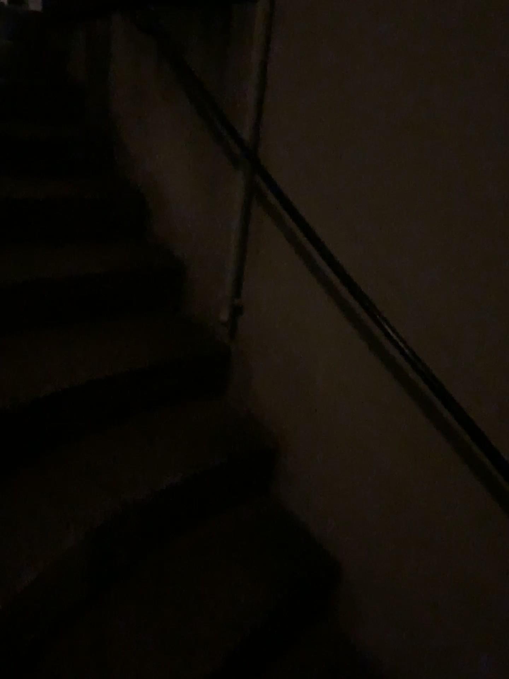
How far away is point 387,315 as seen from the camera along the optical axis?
1282 millimetres

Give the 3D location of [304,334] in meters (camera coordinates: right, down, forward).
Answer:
(0.14, 0.01, 1.53)

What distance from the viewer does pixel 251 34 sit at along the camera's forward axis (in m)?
1.55

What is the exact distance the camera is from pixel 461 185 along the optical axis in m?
1.10

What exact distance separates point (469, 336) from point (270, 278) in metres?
0.66

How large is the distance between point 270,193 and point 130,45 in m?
1.04

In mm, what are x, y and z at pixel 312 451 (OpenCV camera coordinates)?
(162, 324, 1555)

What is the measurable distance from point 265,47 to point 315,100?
0.25 meters

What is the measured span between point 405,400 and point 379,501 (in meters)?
0.27

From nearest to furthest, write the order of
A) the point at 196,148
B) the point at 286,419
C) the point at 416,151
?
1. the point at 416,151
2. the point at 286,419
3. the point at 196,148

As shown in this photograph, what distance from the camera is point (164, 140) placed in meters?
2.01

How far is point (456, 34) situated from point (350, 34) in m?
0.28

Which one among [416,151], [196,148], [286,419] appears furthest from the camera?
[196,148]

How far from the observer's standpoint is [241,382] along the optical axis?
71.6 inches

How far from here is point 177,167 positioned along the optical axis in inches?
77.5

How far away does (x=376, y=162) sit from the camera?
4.12 ft

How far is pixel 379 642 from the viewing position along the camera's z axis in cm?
140

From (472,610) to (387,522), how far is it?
25 centimetres

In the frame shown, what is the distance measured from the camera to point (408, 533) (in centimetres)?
130

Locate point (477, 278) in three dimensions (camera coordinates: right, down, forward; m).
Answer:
(0.43, -0.10, 1.09)

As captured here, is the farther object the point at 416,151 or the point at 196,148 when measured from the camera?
the point at 196,148
